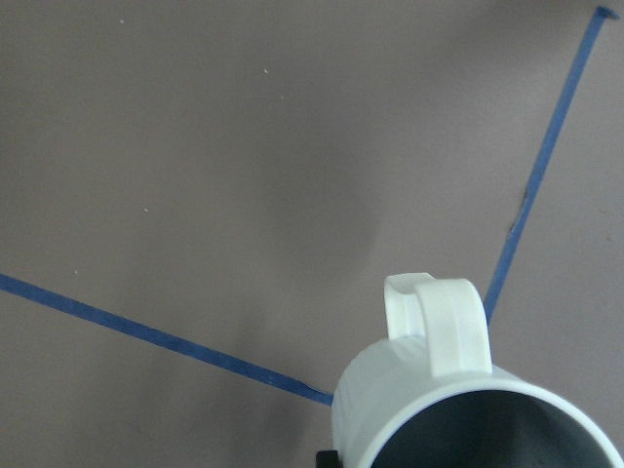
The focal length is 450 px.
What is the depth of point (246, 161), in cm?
31.1
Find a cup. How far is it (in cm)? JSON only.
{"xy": [423, 400], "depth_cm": 16.4}
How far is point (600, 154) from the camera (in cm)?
34.2
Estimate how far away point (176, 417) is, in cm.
31.5
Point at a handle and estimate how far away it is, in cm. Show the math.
Location: (441, 311)
Opposite edges: (433, 278), (442, 375)
Apparent size = √((442 - 433)² + (375 - 278)²) = 97 px
Physical size ≈ 3.7 cm
Distance = focal length × physical size / apparent size = 450 × 3.7 / 97 = 17.2 cm
